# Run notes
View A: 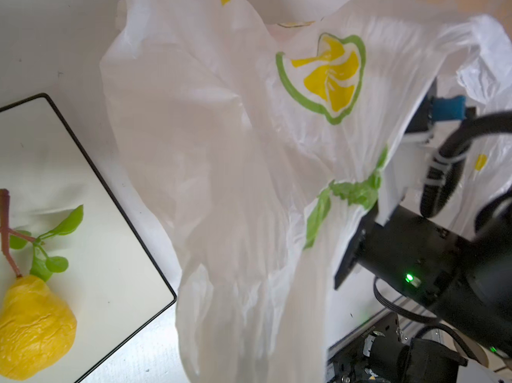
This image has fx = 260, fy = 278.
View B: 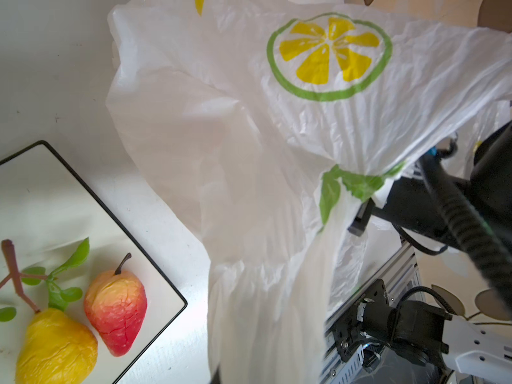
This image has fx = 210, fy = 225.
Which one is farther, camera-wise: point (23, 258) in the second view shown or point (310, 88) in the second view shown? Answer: I think point (23, 258) in the second view shown.
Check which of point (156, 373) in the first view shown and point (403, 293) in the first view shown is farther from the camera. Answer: Point (156, 373) in the first view shown.
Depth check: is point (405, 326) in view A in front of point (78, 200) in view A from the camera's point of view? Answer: no
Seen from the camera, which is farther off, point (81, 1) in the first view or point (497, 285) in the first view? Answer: point (81, 1) in the first view
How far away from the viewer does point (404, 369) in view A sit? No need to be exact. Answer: Approximately 0.40 m.
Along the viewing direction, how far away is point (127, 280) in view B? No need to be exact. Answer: Point (127, 280) in view B sits about 0.20 m away.
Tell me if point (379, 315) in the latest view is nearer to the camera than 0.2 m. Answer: no
